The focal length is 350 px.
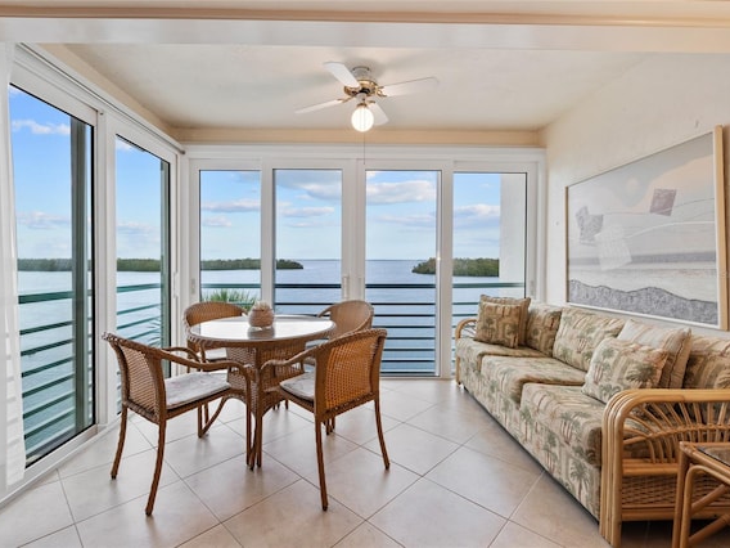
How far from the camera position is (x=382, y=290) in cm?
379

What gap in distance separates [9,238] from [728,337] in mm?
3622

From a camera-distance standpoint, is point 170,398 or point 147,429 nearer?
point 170,398

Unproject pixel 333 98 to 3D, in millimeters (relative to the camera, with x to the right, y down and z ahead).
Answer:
(-275, -1505, 3016)

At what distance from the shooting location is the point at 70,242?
222 cm

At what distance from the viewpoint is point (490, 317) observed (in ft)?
10.6

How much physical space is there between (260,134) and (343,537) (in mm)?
3514

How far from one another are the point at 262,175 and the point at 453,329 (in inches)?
102

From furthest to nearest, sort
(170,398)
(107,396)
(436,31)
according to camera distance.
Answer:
(107,396) → (170,398) → (436,31)

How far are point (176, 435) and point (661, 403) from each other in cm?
279

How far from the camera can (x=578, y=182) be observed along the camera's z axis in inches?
122

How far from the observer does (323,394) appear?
1.81 meters

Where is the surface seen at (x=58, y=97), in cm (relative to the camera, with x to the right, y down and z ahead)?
(-185, -107, 207)

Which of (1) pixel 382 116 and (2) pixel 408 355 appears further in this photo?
(2) pixel 408 355

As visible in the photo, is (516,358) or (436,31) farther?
(516,358)

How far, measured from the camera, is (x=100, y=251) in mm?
2411

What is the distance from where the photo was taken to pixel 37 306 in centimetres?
200

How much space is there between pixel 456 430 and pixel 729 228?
6.45 ft

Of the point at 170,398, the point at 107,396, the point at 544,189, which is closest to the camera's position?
the point at 170,398

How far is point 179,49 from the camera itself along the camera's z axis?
2229 millimetres

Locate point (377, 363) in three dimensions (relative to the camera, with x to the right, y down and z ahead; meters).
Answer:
(0.07, 0.53, 2.12)

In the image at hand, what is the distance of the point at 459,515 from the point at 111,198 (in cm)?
297

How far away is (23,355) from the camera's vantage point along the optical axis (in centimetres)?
193
